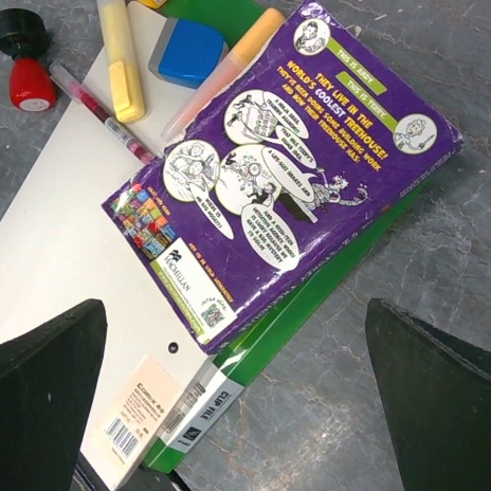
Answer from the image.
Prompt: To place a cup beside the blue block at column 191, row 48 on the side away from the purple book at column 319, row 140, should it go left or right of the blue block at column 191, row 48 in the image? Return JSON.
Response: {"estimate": "left"}

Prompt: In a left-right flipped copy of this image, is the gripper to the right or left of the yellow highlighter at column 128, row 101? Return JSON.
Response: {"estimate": "left"}

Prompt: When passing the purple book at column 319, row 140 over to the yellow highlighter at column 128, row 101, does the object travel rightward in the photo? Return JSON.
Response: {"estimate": "no"}

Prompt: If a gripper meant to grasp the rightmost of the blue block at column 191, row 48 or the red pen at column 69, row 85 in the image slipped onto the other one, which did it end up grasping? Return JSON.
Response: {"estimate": "the red pen"}

